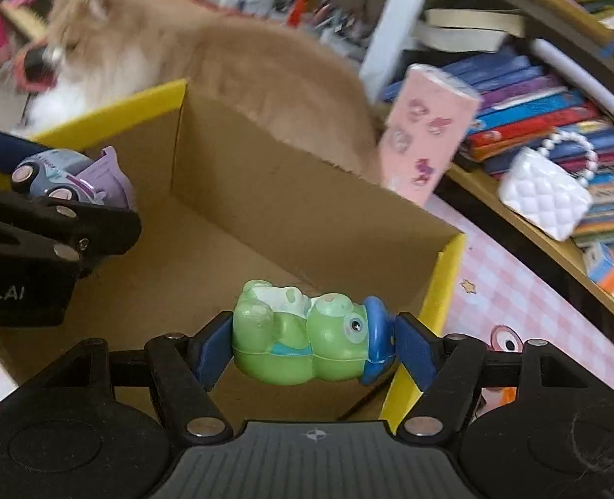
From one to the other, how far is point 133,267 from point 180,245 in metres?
0.046

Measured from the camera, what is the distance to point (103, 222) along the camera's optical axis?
0.117m

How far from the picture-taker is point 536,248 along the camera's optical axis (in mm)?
464

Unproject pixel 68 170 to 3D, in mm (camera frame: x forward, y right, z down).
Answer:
(131, -101, -32)

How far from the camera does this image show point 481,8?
421mm

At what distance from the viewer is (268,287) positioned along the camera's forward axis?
14.4 cm

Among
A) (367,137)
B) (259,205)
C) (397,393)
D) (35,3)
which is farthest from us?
(35,3)

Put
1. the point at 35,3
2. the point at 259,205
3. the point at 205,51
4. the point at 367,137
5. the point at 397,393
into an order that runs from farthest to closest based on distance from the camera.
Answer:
the point at 35,3 → the point at 367,137 → the point at 205,51 → the point at 259,205 → the point at 397,393

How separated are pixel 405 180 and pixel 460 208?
176 mm

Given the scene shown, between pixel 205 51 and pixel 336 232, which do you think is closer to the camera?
pixel 336 232

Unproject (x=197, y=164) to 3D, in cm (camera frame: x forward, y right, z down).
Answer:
(29.3, -9.1, -7.0)

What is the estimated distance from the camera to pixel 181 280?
10.83 inches

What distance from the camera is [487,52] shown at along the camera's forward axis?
0.440m

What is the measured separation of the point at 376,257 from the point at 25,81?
55.8cm

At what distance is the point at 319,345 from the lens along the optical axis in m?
0.134

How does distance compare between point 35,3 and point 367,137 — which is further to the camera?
point 35,3

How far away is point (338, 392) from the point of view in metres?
0.248

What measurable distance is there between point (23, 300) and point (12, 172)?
0.109 m

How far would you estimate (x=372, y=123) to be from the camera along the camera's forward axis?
42.1cm

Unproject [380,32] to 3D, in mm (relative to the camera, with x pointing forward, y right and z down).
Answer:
(435, 100, -294)

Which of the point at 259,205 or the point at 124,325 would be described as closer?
the point at 124,325

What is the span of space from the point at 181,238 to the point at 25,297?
0.798 feet

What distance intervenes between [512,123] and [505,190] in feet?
0.360
